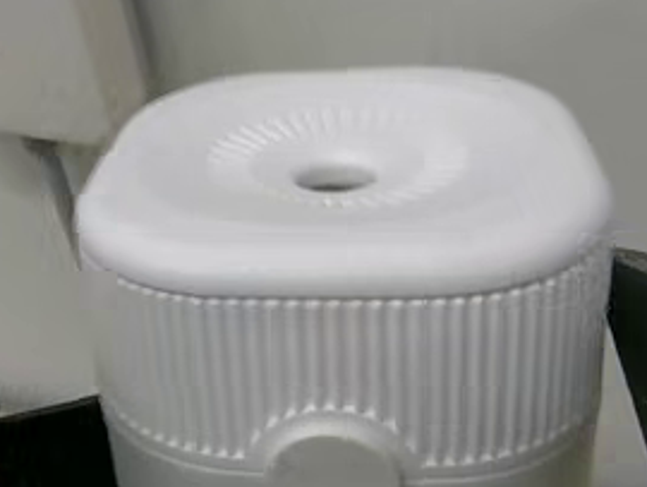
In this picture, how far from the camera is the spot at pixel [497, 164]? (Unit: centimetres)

~9.8 centimetres.

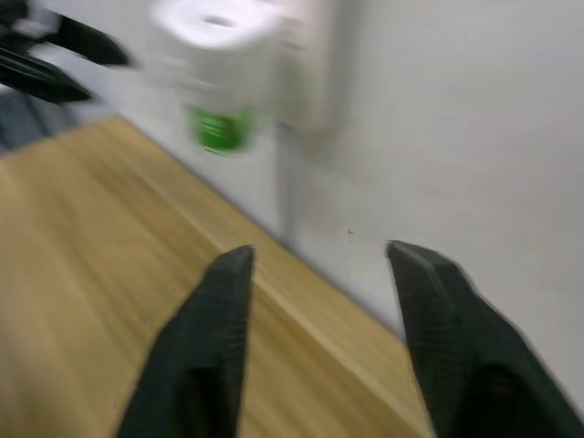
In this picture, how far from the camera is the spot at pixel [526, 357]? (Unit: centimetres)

~6.1 centimetres.

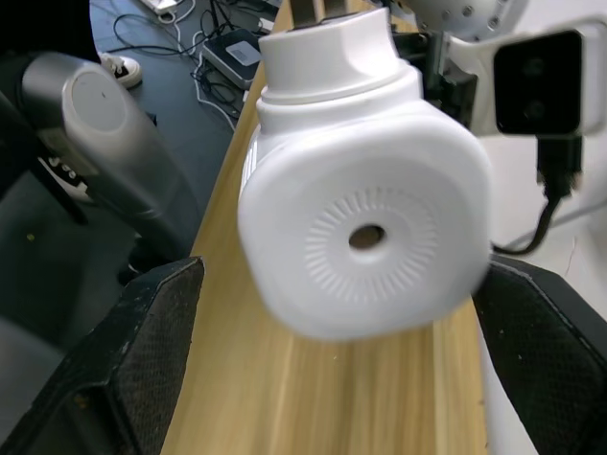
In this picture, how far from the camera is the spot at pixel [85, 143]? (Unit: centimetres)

~34.4 centimetres.

